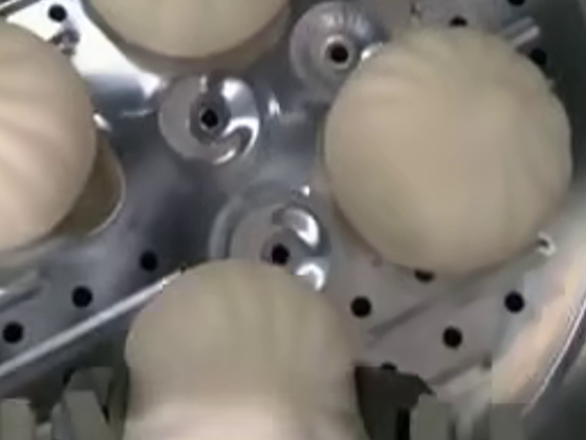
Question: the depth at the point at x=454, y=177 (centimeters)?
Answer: Maybe 22.1 cm.

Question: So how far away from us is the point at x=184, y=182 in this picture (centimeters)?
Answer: The point at x=184, y=182 sits about 25.2 cm away.

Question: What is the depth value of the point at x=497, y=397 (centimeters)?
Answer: Approximately 25.3 cm.

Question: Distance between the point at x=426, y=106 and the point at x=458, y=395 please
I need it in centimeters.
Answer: Estimated: 9.6 cm.

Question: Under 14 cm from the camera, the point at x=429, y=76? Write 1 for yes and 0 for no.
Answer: 0

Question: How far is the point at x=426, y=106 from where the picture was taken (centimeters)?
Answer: Its depth is about 22.2 cm.

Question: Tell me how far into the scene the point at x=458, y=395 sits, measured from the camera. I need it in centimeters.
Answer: Depth: 25.3 cm.

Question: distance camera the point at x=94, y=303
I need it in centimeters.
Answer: Roughly 24.3 cm from the viewpoint.

